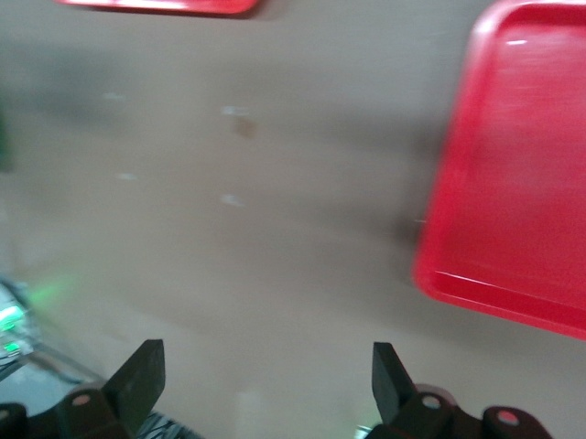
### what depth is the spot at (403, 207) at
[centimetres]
44.4 centimetres.

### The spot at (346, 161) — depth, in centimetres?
44.9 centimetres.

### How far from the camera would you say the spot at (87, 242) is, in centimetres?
70.2 centimetres.

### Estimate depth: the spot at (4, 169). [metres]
0.714 metres.

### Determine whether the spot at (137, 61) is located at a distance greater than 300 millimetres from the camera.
Yes.

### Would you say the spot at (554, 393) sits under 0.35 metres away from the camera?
No.

